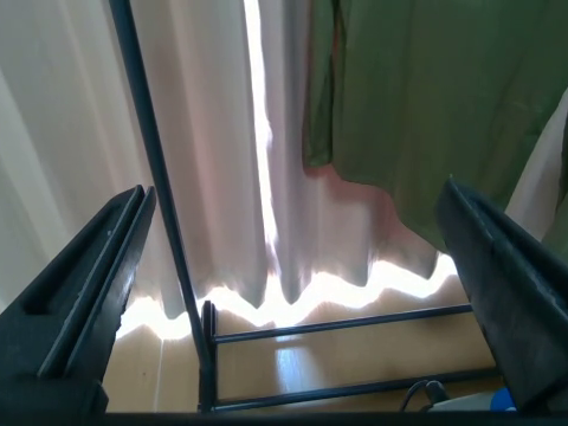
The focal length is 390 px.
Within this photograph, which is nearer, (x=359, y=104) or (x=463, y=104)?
(x=463, y=104)

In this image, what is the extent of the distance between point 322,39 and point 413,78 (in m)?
0.163

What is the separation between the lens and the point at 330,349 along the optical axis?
2.906 ft

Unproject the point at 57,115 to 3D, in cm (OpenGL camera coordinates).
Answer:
(-37.7, 16.3, -62.3)

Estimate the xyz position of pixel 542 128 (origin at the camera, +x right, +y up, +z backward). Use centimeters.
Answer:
(26.7, 8.8, -41.2)

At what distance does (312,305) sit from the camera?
3.173 feet

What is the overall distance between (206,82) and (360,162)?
0.963ft

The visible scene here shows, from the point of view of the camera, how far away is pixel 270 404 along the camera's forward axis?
79.2 cm

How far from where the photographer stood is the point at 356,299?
97.6 centimetres

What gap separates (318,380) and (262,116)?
1.832 ft

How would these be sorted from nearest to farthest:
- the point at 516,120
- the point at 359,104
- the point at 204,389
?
the point at 516,120 < the point at 359,104 < the point at 204,389

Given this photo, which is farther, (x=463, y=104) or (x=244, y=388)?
(x=244, y=388)

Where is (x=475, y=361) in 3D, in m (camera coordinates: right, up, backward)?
(0.411, -0.321, -0.854)

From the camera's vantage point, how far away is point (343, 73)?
596 millimetres

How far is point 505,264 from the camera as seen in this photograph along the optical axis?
0.400ft

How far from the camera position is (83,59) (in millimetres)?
588

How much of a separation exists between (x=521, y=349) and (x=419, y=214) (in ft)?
1.639

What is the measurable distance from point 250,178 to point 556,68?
1.632 ft

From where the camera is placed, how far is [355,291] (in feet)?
3.216

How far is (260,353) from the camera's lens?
0.882 m

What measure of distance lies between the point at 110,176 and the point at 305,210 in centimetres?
39.5

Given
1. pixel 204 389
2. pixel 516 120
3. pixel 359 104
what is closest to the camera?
pixel 516 120

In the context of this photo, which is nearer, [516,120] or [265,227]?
[516,120]
